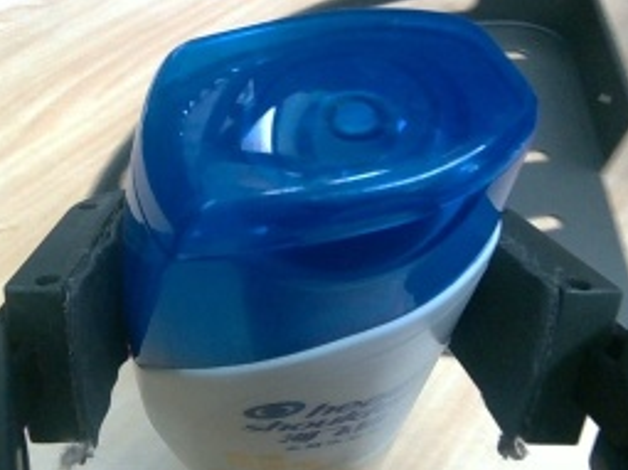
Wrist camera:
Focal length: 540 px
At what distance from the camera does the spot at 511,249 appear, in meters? approx. 0.088m
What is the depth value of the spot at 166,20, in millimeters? approx. 349mm
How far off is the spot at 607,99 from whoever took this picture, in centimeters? approx. 27.5cm
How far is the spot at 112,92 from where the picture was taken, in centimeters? approx. 30.7cm
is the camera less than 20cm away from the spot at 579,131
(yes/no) no
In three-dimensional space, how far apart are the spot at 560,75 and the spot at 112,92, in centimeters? approx. 25.7cm
